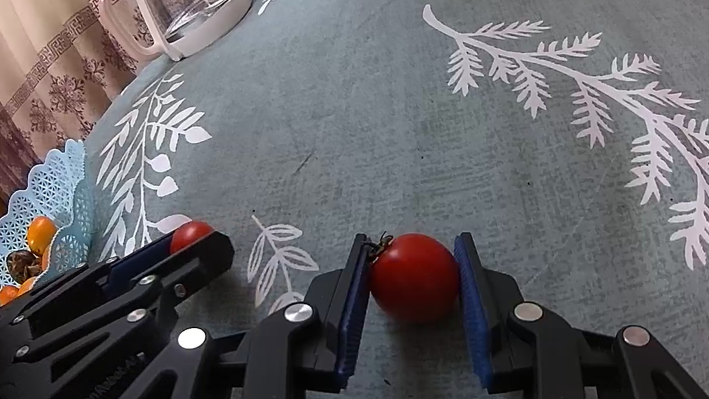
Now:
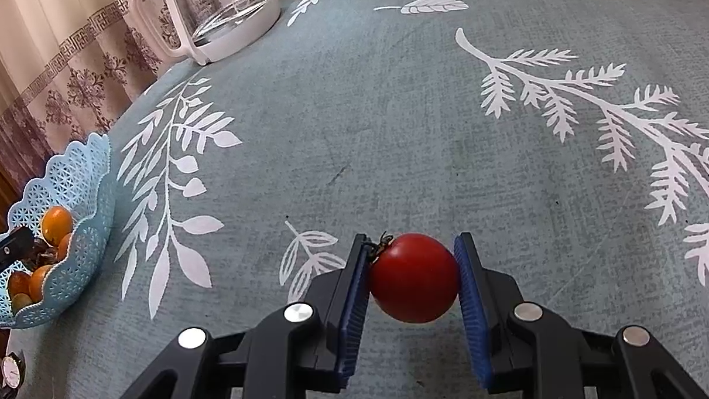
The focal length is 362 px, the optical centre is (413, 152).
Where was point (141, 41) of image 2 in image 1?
[116, 42]
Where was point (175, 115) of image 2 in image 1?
[149, 113]
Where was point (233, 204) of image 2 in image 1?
[203, 200]
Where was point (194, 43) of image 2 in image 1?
[167, 39]
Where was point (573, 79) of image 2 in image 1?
[545, 51]
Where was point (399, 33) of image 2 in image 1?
[365, 13]
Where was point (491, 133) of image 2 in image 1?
[458, 112]
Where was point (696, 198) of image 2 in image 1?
[681, 174]
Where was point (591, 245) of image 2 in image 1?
[566, 229]
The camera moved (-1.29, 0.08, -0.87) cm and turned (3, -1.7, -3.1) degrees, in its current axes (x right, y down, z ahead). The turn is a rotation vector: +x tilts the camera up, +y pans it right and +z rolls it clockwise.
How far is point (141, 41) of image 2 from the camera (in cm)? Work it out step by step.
Match in image 1: (116, 42)
Lens distortion: too large to triangulate
Depth by eye ≈ 59.9 cm
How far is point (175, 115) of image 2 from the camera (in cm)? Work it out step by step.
Match in image 1: (149, 113)
Lens distortion: too large to triangulate
Depth by eye ≈ 33.4 cm
